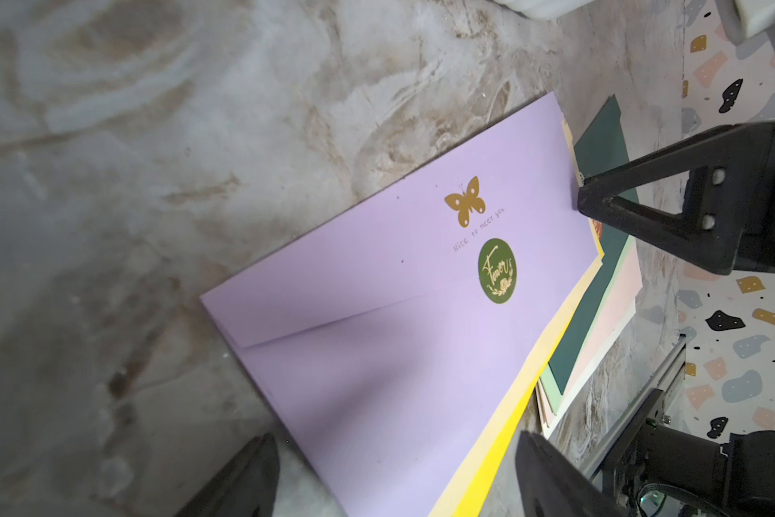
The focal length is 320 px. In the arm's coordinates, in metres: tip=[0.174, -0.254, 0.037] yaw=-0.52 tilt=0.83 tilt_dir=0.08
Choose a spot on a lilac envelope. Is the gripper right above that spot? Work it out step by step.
Lilac envelope: at (376, 344)
Spot straight below the gripper: (349, 420)
Error right in the picture ≈ 0.012 m
Error up in the picture ≈ 0.023 m
Picture right, in the arm's axes = (cos(yaw), sin(yaw)) = (cos(-0.52), sin(-0.52)) = (0.868, -0.497)
Picture up, in the arm's axes = (-sin(yaw), cos(yaw)) = (0.497, 0.868)
Move = error right × picture right + error up × picture up = 0.012 × (0.868, -0.497) + 0.023 × (0.497, 0.868) = (0.022, 0.014) m
Goal = tip + move = (0.174, -0.254) + (0.022, 0.014) = (0.196, -0.240) m
Length of the move = √(0.022² + 0.014²) = 0.026 m
Lined up (within 0.02 m)? 0.026 ≥ 0.02, so no
